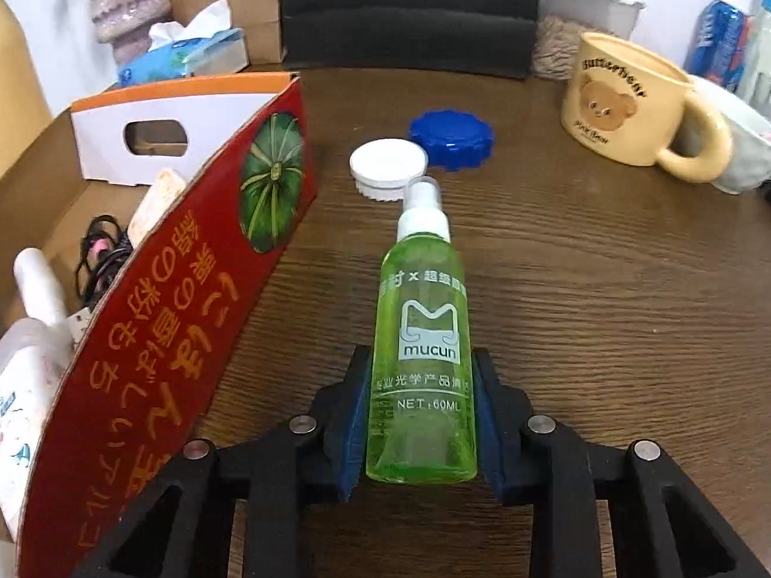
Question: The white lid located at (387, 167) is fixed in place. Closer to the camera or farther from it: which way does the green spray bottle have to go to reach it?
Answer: farther

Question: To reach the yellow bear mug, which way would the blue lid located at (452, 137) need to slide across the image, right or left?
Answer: right

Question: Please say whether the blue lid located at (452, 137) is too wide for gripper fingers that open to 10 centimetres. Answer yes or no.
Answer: no

